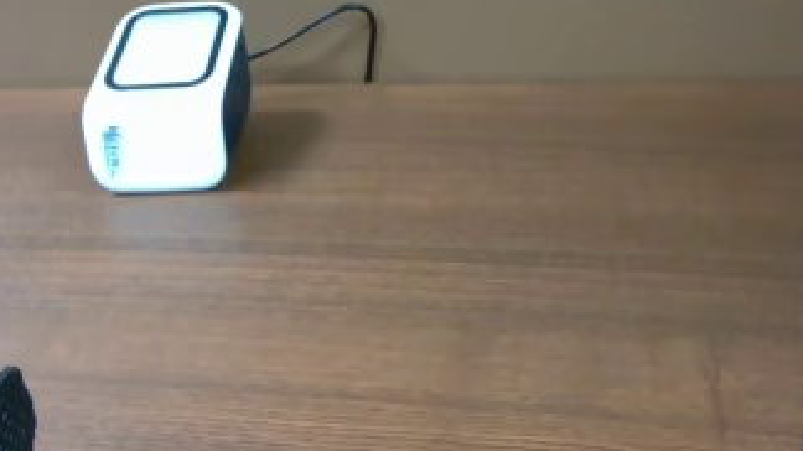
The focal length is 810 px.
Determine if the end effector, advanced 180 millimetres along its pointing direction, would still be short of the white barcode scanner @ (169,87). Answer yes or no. yes
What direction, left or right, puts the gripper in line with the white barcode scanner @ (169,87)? Left, judging by the image.
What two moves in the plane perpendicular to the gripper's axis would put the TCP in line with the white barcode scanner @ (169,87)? The gripper should go 156 millimetres left and 117 millimetres down.
